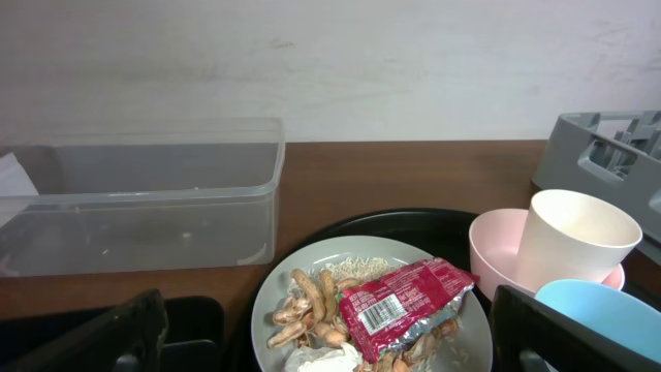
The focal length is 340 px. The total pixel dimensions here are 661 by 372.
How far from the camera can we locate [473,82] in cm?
58.5

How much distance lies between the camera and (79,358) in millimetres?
63

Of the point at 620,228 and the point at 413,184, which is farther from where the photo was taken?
the point at 413,184

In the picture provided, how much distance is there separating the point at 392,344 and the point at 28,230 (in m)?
0.321

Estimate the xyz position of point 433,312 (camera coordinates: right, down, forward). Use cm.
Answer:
(7.8, 9.6, 25.4)

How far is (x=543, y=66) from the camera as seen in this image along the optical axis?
0.579 metres

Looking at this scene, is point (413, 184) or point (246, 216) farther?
point (413, 184)

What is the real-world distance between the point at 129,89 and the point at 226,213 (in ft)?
1.313

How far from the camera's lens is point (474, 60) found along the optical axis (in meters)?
0.566

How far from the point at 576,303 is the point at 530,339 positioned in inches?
7.12

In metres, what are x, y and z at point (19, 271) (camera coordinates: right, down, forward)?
(-0.301, 0.082, 0.321)

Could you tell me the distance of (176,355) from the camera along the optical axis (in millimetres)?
254

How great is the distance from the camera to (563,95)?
608 millimetres

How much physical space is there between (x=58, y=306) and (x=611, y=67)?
85.6 centimetres

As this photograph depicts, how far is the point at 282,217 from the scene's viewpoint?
417mm

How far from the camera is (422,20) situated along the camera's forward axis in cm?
53.1

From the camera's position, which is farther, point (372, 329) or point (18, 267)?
point (18, 267)

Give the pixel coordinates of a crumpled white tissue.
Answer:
[322, 359]
